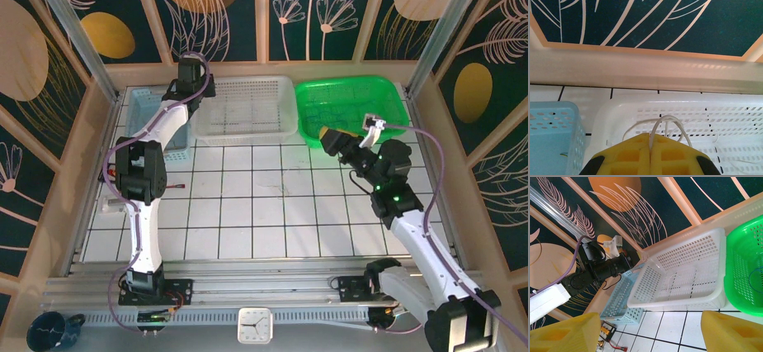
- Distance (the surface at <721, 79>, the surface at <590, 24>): 0.258 m
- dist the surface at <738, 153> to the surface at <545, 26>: 0.365 m
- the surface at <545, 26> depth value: 0.189 m
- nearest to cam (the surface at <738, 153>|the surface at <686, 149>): the surface at <686, 149>
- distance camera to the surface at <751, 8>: 0.173 m
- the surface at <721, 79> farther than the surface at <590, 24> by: 0.102 m
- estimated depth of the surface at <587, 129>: 0.253 m
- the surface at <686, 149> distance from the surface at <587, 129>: 0.224 m
